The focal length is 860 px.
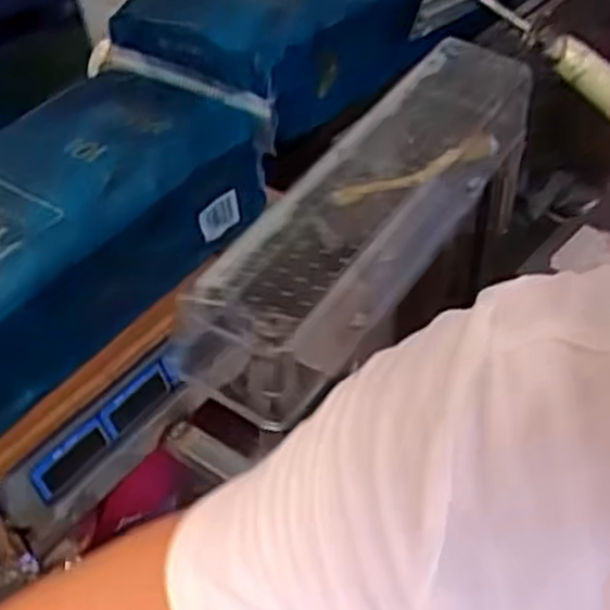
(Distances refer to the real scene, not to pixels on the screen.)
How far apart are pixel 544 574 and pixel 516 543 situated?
0.039 ft

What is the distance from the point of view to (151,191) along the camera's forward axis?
0.811 m

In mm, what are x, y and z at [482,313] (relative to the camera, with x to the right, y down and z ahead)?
(53, 2, 257)

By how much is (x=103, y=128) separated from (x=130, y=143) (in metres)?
0.048

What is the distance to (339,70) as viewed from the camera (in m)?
0.963

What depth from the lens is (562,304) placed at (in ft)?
0.813

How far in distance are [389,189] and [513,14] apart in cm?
76.8

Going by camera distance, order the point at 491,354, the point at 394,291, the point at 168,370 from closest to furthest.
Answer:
the point at 491,354 < the point at 394,291 < the point at 168,370

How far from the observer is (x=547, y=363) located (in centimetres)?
23.4

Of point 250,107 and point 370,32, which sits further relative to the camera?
point 370,32

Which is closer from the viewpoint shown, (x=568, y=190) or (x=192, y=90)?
(x=192, y=90)

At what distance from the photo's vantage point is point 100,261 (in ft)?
2.500

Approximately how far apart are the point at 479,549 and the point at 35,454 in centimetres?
57.5

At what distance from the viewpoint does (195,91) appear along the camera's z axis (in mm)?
926

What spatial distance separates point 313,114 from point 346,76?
0.060 m

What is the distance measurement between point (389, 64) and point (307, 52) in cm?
12.4

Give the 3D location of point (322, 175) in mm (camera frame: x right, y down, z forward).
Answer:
(10, -71, 473)

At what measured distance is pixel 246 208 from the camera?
0.927 m

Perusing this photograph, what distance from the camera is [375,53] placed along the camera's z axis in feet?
3.241

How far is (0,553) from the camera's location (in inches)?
29.47

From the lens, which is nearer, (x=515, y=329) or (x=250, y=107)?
(x=515, y=329)

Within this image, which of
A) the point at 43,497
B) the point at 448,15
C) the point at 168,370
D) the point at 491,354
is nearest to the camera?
the point at 491,354

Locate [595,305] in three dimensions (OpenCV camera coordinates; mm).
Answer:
(81, 0, 241)
